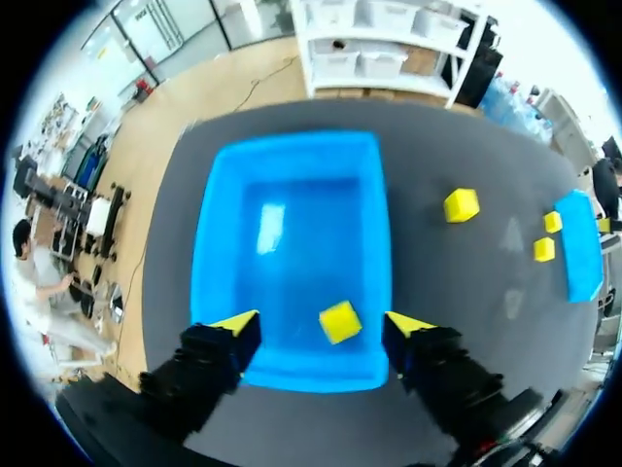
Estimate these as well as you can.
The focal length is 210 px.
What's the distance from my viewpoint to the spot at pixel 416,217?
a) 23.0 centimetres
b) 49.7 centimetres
a
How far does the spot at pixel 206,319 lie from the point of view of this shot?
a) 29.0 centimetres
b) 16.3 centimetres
b
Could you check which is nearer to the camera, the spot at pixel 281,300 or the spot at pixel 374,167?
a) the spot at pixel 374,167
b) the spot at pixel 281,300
a
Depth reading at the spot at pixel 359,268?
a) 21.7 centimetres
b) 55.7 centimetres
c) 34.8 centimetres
a
